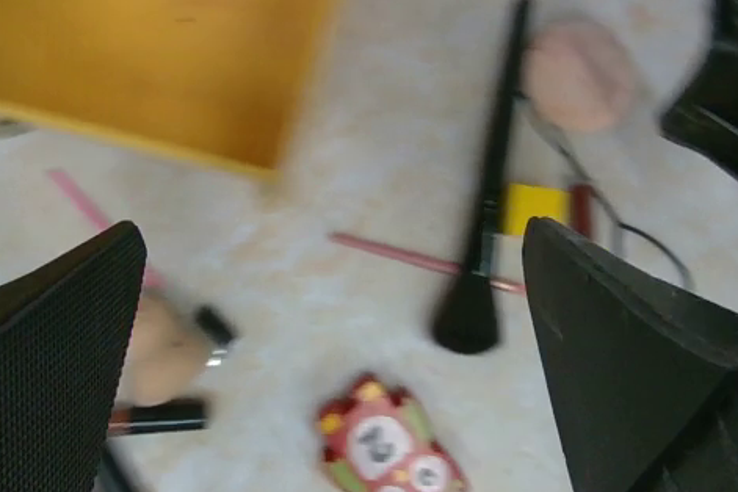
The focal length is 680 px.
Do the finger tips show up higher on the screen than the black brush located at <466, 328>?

yes

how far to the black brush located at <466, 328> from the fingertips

roughly 8.2 in

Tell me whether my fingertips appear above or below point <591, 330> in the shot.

above

